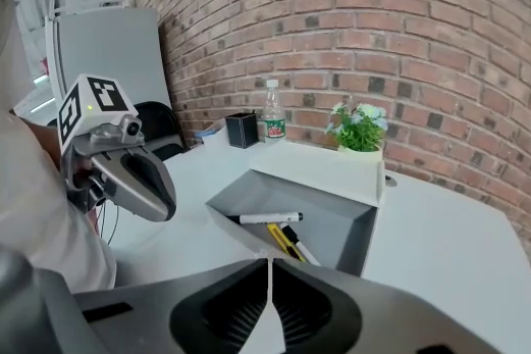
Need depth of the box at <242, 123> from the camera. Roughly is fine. About 51 cm.
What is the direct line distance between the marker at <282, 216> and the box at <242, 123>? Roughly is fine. About 39 cm.
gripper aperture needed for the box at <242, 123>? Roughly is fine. About 12 cm.
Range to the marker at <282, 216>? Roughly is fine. About 26 cm.
